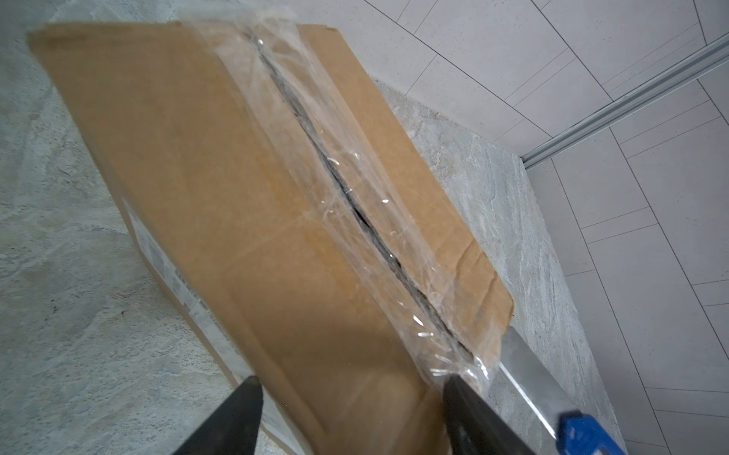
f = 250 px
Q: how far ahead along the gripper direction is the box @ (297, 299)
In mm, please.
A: around 13 millimeters
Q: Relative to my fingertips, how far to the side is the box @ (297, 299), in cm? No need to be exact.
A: 2 centimeters left
